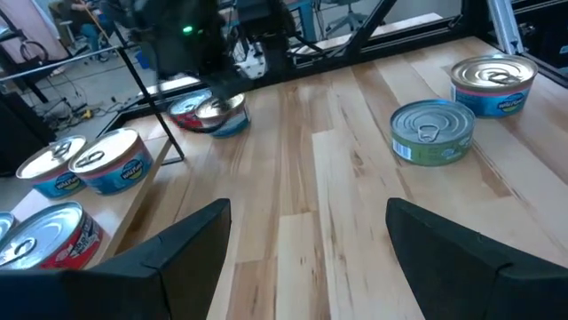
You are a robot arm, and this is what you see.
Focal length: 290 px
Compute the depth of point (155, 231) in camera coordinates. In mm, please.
~344 mm
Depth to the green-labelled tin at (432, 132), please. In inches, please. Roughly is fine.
~12 in
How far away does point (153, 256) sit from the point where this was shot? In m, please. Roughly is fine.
~0.06 m
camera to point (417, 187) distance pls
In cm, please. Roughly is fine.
~29 cm
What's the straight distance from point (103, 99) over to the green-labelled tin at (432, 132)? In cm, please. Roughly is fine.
~416 cm
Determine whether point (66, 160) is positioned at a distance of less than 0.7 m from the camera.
Yep
